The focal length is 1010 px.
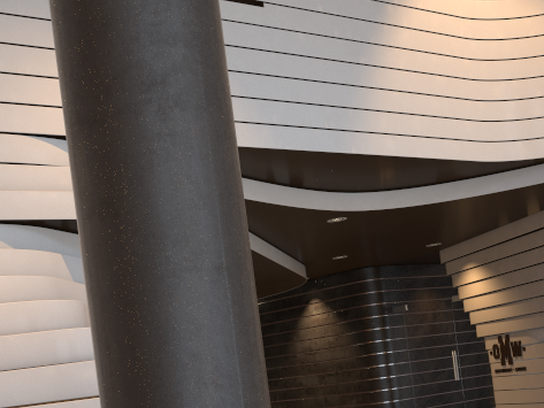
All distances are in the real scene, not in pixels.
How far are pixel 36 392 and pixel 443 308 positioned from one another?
1057cm

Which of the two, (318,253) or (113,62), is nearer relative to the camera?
(113,62)

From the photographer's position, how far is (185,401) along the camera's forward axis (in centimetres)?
204

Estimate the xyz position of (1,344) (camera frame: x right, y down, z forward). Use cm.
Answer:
(-130, 66, 479)

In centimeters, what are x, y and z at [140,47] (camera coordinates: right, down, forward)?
(-27, -32, 216)

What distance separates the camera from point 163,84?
2161mm

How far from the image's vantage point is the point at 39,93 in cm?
624

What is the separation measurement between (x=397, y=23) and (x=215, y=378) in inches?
280

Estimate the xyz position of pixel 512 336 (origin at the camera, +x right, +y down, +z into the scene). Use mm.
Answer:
(2984, 1664, 13061)

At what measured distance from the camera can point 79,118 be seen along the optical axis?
86.5 inches

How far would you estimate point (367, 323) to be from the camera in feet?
49.5

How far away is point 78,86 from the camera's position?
2202mm

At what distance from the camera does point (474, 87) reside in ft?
31.0

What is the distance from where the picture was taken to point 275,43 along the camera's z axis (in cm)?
780

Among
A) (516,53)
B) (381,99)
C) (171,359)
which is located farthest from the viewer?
(516,53)

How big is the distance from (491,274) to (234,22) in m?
6.76

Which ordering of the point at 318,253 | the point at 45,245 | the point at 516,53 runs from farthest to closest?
the point at 318,253
the point at 516,53
the point at 45,245

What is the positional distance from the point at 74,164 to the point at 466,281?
12.1 metres

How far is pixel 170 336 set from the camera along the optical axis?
2063 millimetres

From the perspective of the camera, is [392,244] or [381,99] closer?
[381,99]

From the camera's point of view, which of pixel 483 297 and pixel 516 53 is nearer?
pixel 516 53

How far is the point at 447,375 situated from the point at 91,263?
1283 centimetres

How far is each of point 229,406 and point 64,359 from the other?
297 centimetres
